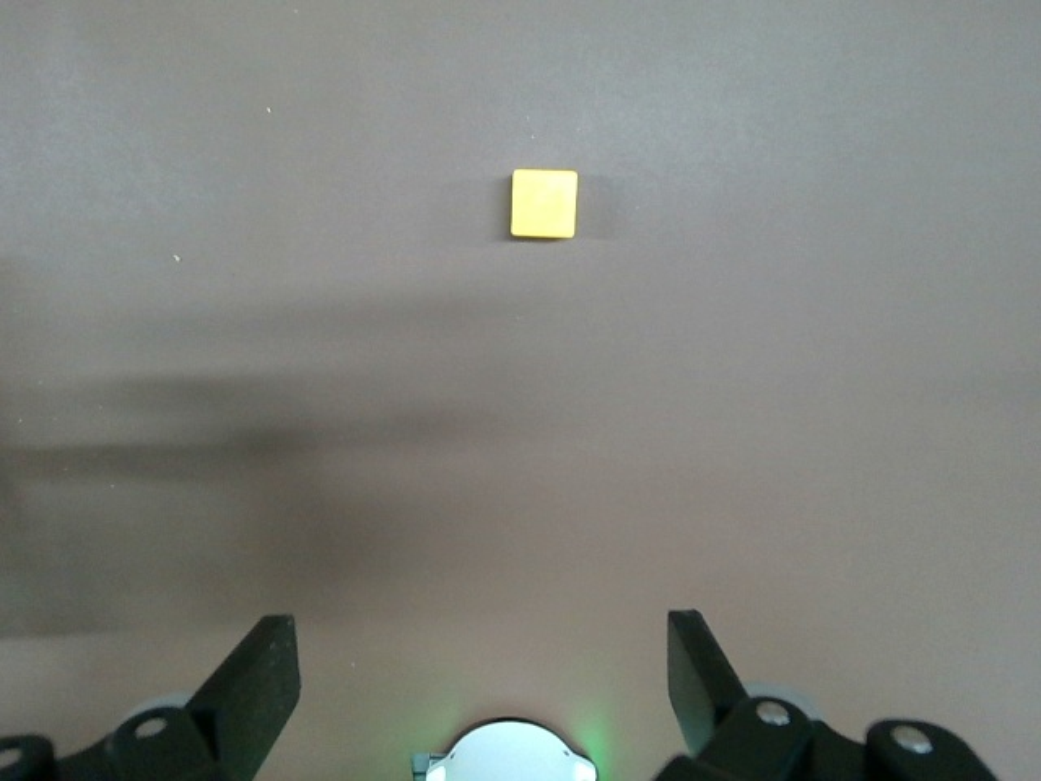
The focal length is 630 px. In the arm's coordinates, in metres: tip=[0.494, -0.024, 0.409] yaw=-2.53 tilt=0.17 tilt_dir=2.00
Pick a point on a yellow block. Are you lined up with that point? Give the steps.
Yellow block: at (544, 194)
Going straight down, the gripper lands at: (521, 332)
Gap right in the picture ≈ 0.021 m
Gap up in the picture ≈ 0.115 m
Picture right, in the arm's axes = (cos(yaw), sin(yaw)) = (cos(-2.53), sin(-2.53)) = (-0.819, -0.574)
Picture up, in the arm's axes = (-sin(yaw), cos(yaw)) = (0.574, -0.819)
Move = gap right × picture right + gap up × picture up = 0.021 × (-0.819, -0.574) + 0.115 × (0.574, -0.819) = (0.049, -0.106) m
Goal = tip + move = (0.494, -0.024) + (0.049, -0.106) = (0.543, -0.130) m
Length of the move = √(0.049² + (-0.106)²) = 0.117 m
Lined up (within 0.02 m)? 0.117 ≥ 0.02, so no
